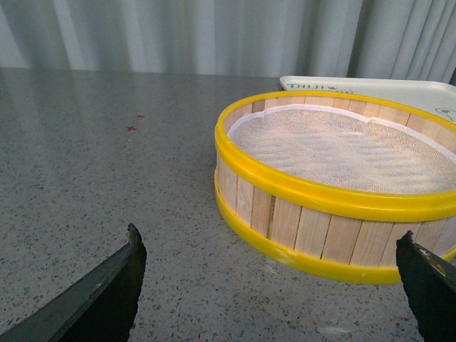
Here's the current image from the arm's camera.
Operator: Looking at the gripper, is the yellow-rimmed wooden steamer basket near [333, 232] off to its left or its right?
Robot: right
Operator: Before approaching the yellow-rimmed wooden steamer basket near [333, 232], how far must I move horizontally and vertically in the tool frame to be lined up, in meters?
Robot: right: 0.046, then down: 0.045
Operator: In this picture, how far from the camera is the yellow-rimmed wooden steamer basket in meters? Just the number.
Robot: 0.180
